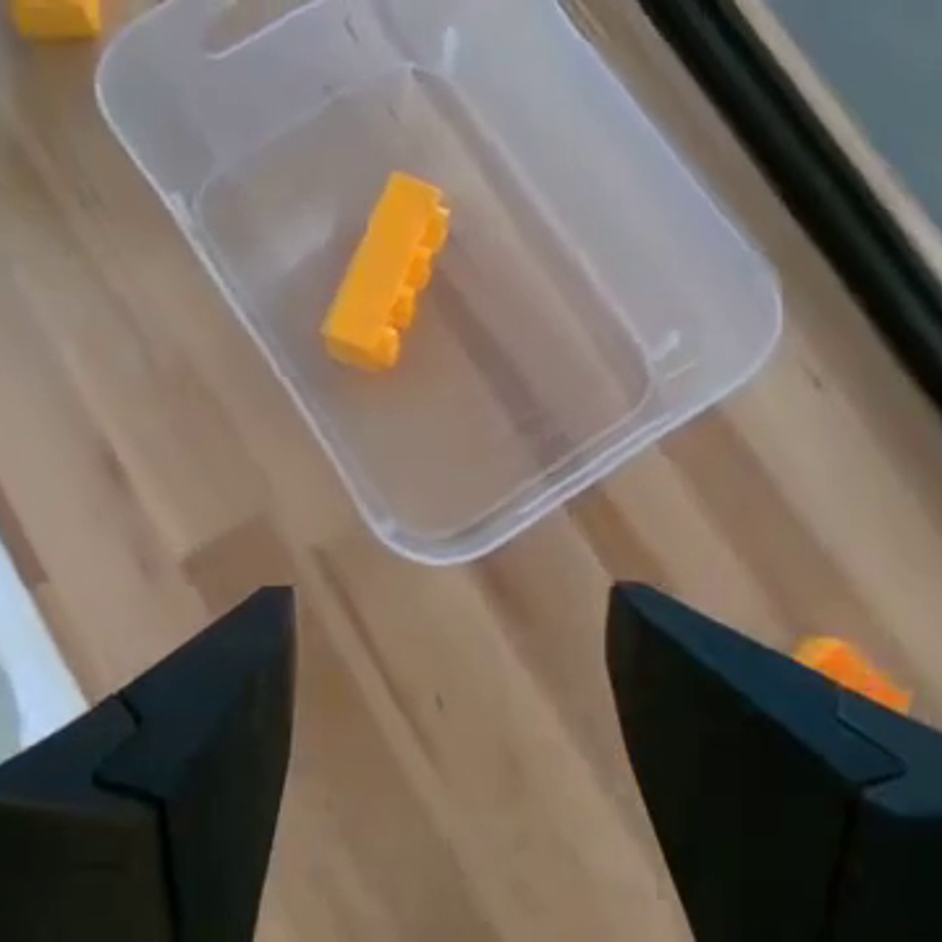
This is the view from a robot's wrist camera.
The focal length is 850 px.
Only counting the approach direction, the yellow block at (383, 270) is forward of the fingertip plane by 0.211 m.
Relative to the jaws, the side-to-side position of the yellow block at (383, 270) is 0.008 m to the left.
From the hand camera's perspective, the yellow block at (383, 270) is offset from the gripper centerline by 0.017 m up.
